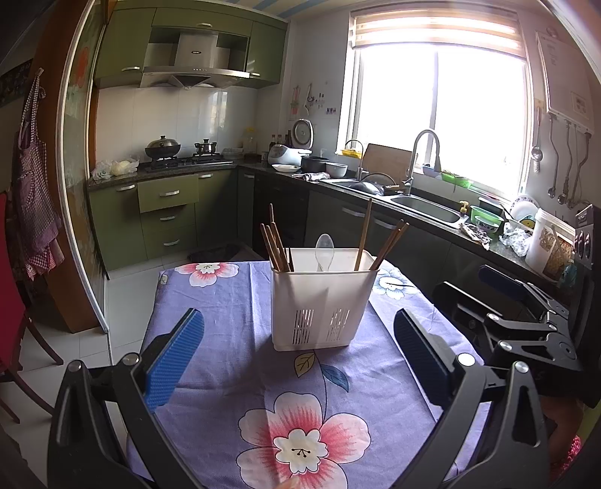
Is pixel <163, 210> less than 4m away from where the picture was taken?
yes
Is pixel <199, 222> less than 3.7m away from where the picture was taken?
yes
Is pixel <434, 176> less than 0.6m away from where the picture was taken?
no
